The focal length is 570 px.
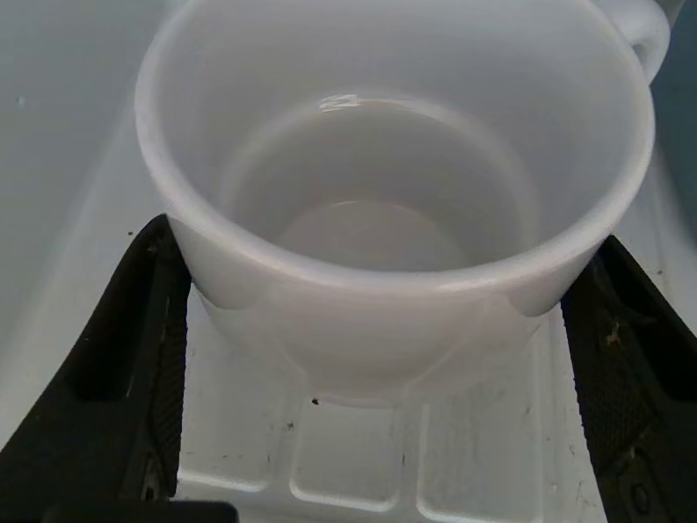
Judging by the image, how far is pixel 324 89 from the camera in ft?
0.422

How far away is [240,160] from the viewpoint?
0.126m

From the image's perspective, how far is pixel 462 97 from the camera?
0.127m

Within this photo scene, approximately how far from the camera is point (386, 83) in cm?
12.9

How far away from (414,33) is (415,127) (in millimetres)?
23

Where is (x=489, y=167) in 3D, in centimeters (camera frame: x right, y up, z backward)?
(3.2, 2.2, -13.2)

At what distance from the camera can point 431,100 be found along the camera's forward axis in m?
0.131

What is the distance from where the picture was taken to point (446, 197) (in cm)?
14.1

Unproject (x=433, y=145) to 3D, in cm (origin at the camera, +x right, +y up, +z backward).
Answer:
(2.0, 2.8, -13.6)

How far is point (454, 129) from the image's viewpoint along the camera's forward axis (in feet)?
0.436

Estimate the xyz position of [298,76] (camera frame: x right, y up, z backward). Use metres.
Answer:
(-0.011, 0.040, -0.124)

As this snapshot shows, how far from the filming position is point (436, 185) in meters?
0.141

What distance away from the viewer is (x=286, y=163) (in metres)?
0.135
